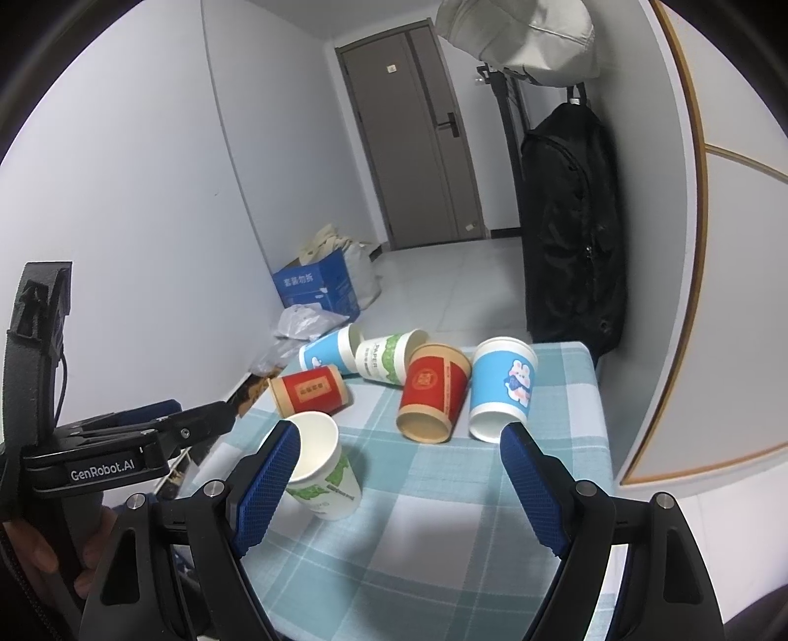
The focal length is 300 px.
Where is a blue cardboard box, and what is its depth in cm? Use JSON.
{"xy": [324, 281], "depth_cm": 136.9}
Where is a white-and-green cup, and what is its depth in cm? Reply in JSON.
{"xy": [324, 483], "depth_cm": 20.5}
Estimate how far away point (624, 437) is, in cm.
41.7
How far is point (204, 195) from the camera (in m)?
0.994
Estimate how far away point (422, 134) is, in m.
2.087
